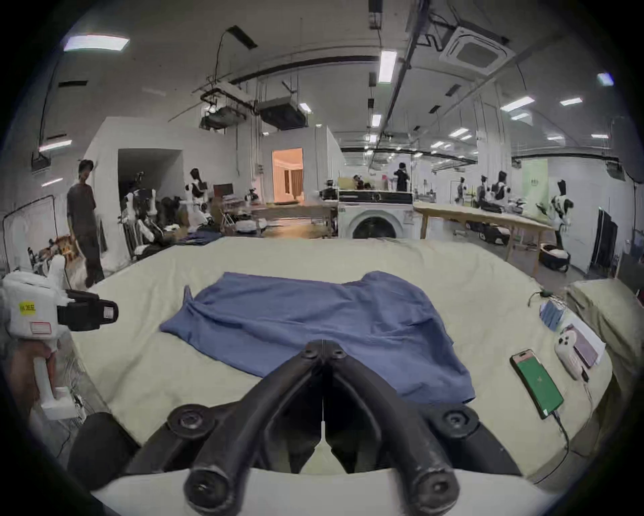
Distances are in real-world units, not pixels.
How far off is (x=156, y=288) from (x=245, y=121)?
6633 mm

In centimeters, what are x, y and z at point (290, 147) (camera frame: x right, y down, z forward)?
(-107.0, -375.1, 575.1)

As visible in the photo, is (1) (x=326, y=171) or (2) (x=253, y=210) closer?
(2) (x=253, y=210)

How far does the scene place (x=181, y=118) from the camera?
3.317 meters

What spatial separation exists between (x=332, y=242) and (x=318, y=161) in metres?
5.711

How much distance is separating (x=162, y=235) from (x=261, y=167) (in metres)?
4.614

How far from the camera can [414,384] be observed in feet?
0.727

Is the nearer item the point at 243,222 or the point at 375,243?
the point at 375,243

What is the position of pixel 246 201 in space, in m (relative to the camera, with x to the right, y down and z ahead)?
(-1.569, -1.165, 3.629)

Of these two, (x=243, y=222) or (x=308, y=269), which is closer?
(x=308, y=269)

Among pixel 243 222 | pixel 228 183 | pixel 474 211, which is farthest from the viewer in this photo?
pixel 228 183

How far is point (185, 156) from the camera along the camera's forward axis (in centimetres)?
368.2

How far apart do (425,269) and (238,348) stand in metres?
0.643

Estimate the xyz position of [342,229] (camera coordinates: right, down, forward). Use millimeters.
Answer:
(165, -225, 1484)

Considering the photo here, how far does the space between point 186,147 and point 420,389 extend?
593.6cm

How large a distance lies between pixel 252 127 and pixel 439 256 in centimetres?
667.4

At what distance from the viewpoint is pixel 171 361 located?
259mm

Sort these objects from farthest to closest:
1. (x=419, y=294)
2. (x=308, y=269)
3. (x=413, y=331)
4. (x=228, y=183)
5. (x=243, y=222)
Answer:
(x=228, y=183)
(x=243, y=222)
(x=308, y=269)
(x=419, y=294)
(x=413, y=331)

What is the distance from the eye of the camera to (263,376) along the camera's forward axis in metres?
0.258

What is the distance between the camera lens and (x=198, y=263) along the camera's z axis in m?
0.738

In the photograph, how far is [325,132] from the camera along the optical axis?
18.057 feet

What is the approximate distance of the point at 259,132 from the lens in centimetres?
545.9

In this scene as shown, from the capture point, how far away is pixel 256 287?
1.705ft
